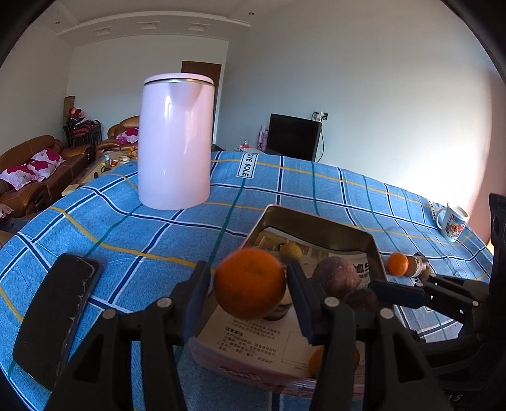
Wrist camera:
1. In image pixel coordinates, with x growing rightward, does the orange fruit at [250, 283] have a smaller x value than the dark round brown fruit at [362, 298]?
yes
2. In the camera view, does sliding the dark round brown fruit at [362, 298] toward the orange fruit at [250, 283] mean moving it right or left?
left
